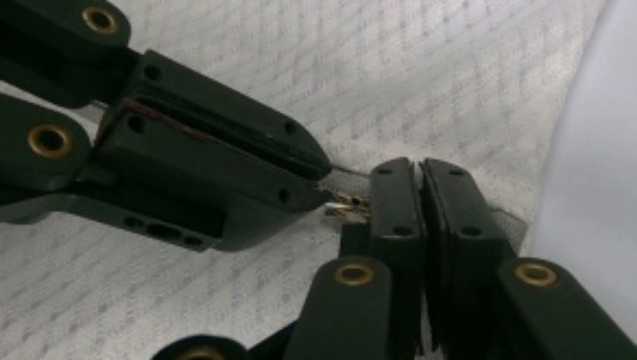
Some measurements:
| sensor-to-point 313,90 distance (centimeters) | 13 |
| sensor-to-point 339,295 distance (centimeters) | 6 |
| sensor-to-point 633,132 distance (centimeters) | 11 |
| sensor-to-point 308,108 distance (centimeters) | 13 |
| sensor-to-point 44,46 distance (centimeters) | 8 |
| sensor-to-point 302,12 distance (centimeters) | 14 |
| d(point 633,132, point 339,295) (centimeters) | 9 |
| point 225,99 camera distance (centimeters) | 9 |
